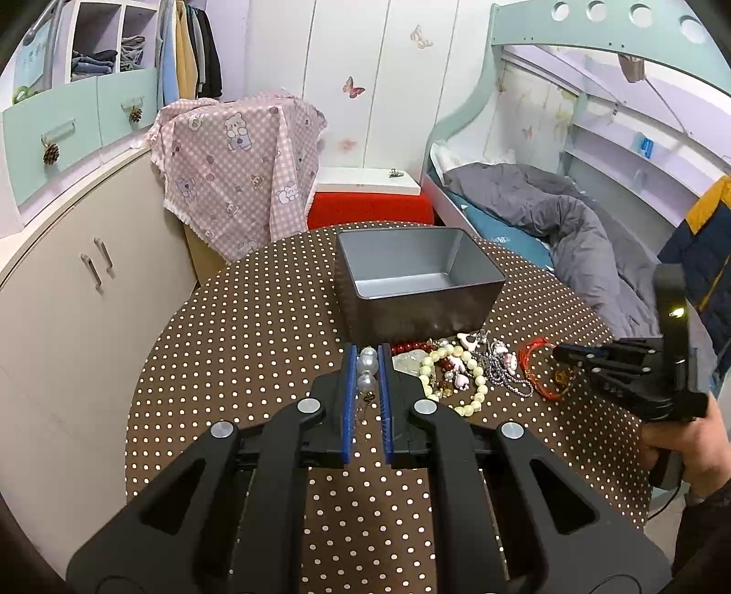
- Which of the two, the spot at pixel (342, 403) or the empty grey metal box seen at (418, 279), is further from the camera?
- the empty grey metal box seen at (418, 279)
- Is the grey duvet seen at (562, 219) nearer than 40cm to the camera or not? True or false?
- false
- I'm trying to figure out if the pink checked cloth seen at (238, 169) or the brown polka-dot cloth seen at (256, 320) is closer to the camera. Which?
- the brown polka-dot cloth
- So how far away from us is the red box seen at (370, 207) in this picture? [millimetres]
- about 1410mm
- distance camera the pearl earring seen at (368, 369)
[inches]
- about 4.6in
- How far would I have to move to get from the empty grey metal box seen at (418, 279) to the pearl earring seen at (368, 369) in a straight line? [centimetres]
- about 21.9cm
